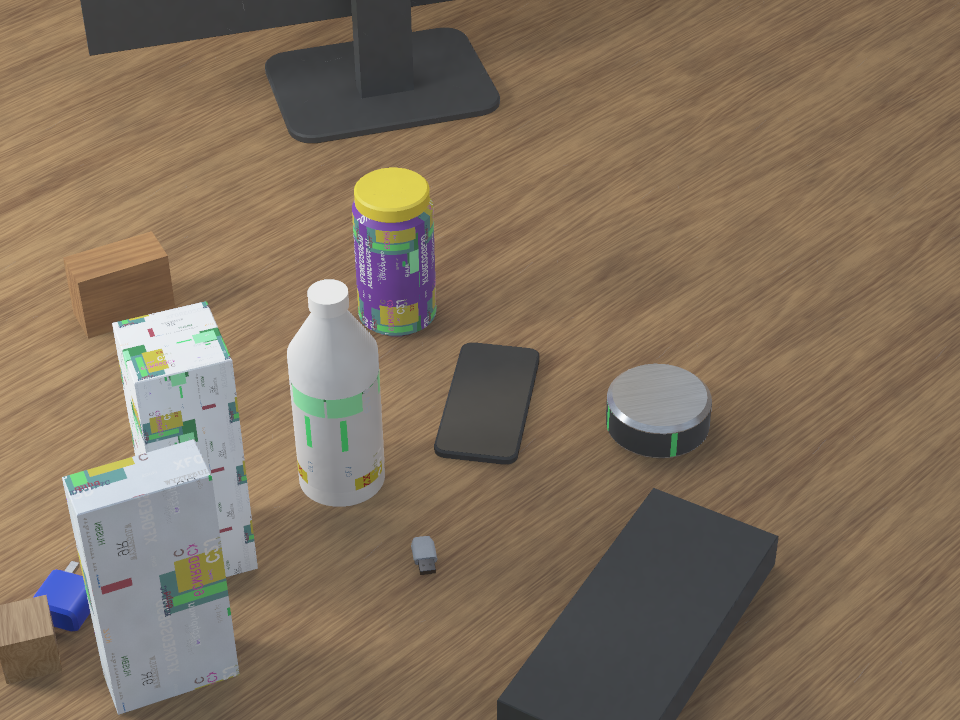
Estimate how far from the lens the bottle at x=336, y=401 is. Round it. 1.4m.
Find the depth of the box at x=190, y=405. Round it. 1.3m.
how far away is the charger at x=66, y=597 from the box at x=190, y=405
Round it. 0.2m.
